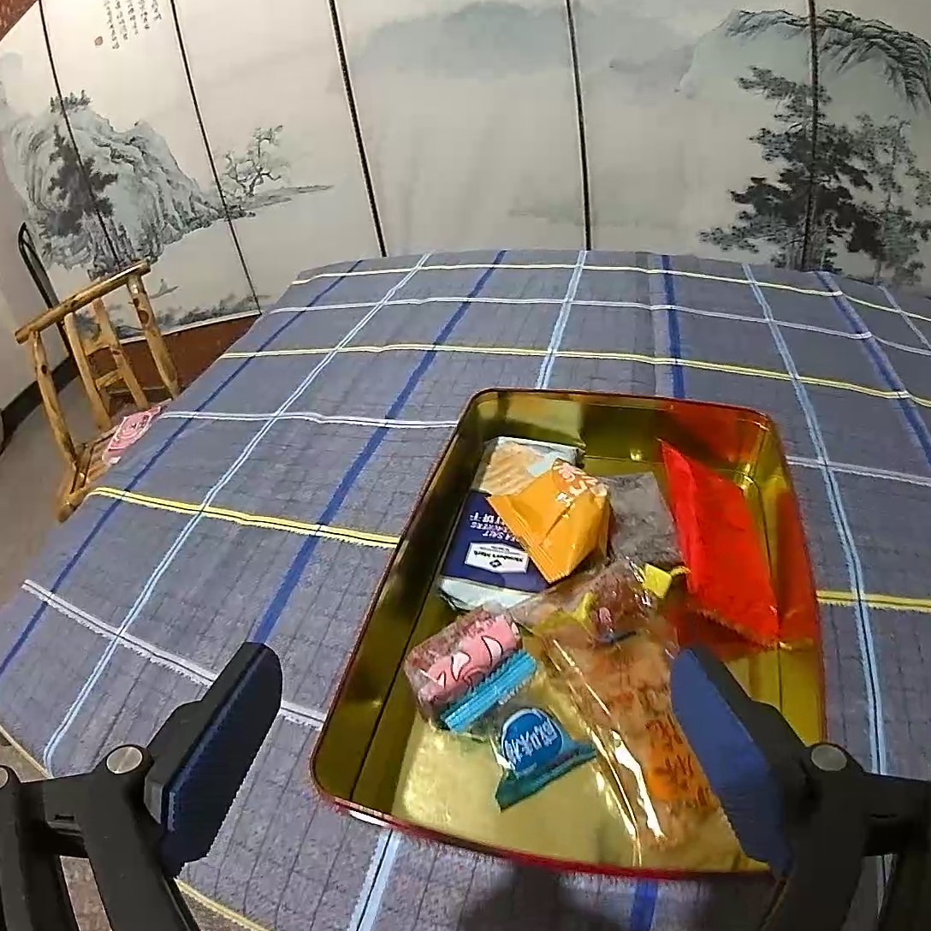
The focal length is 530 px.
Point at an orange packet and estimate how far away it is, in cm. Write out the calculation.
Position in the image: (557, 514)
Endpoints: (519, 542), (600, 483)
Size in the image = √((600 − 519)² + (542 − 483)²) = 100 px
Real size ≈ 4.6 cm
Depth = focal length × real size / size in the image = 530 × 4.6 / 100 = 24.4 cm
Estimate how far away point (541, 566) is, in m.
0.224
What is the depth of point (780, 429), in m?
0.323
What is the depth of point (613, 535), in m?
0.243
